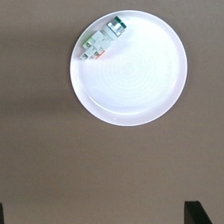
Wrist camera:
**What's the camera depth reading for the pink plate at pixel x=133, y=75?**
~497 millimetres

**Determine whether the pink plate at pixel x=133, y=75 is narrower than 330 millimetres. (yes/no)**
Yes

